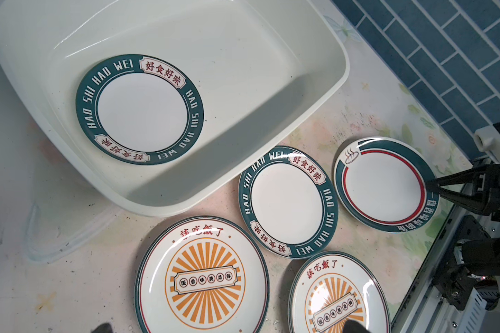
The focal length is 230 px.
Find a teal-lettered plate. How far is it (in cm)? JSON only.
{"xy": [382, 173], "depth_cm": 47.8}
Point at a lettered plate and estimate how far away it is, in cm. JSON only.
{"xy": [202, 288], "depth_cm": 31.9}
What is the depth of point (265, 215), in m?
0.377
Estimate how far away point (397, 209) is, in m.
0.460
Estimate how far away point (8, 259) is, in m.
0.272
